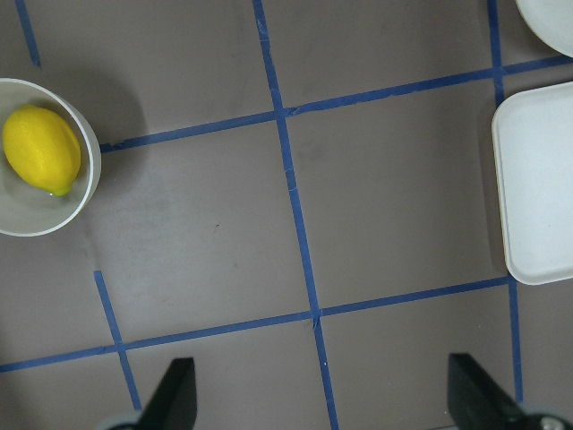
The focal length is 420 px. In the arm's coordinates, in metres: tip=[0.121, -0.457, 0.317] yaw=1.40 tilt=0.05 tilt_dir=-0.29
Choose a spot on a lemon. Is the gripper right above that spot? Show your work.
Lemon: pixel (40, 142)
Going straight down, the gripper lands at: (300, 221)
Offset right in the picture ≈ -0.254 m
Offset up in the picture ≈ 0.094 m
Picture right, in the arm's axes = (cos(yaw), sin(yaw)) = (cos(1.40), sin(1.40)) = (0.170, 0.985)
Picture up, in the arm's axes = (-sin(yaw), cos(yaw)) = (-0.985, 0.170)
Move = offset right × picture right + offset up × picture up = -0.254 × (0.170, 0.985) + 0.094 × (-0.985, 0.170) = (-0.136, -0.234) m
Target = tip + move = (0.121, -0.457) + (-0.136, -0.234) = (-0.015, -0.691) m
Distance to move = √((-0.136)² + (-0.234)²) = 0.271 m
Lined up (within 0.02 m)? 0.271 ≥ 0.02, so no
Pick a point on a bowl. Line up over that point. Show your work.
Bowl: pixel (30, 212)
Going straight down, the gripper lands at: (300, 221)
Offset right in the picture ≈ -0.296 m
Offset up in the picture ≈ 0.020 m
Picture right, in the arm's axes = (cos(yaw), sin(yaw)) = (cos(1.40), sin(1.40)) = (0.170, 0.985)
Picture up, in the arm's axes = (-sin(yaw), cos(yaw)) = (-0.985, 0.170)
Move = offset right × picture right + offset up × picture up = -0.296 × (0.170, 0.985) + 0.020 × (-0.985, 0.170) = (-0.070, -0.288) m
Target = tip + move = (0.121, -0.457) + (-0.070, -0.288) = (0.051, -0.745) m
Distance to move = √((-0.070)² + (-0.288)²) = 0.296 m
Already lined up (within 0.02 m)? 0.296 ≥ 0.02, so no
